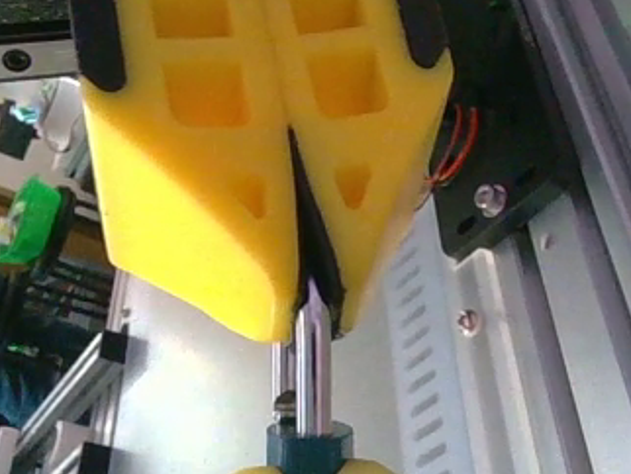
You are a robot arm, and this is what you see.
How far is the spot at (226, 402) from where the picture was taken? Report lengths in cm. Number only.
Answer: 49.9
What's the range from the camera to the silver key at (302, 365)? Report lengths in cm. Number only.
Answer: 9.5
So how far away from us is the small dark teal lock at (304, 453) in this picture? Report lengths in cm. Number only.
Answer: 8.9
